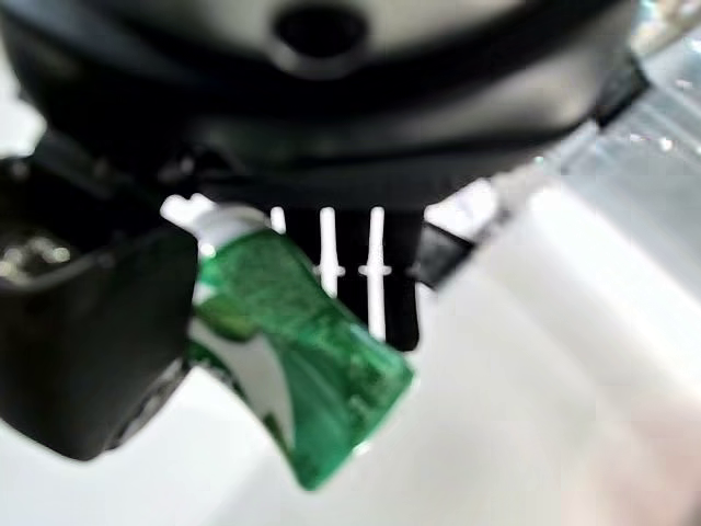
### For the log: distance between the spot at pixel (303, 324) and the spot at pixel (226, 263) (centimetres)? Digits only.
2.5

### Measure how far the spot at pixel (269, 344) and the spot at pixel (265, 21) are from each other. Report lengths in centimetres. Digits only.
5.9

### How much distance separates the camera from the spot at pixel (265, 21) (centimetres)? Digits only.
4.0

### Is distance camera to the spot at pixel (269, 344) smaller than 10 cm?
yep

### Depth of the spot at pixel (139, 387) from the viewer (centimetres)? Digits only.
6.4

### What is the distance between the spot at pixel (139, 387) and the spot at pixel (26, 437), measured point to point (centimetres)? Digits only.
1.9

### How far off is the spot at pixel (26, 437) from whoever took this picture (centimetres)? Digits only.
5.8

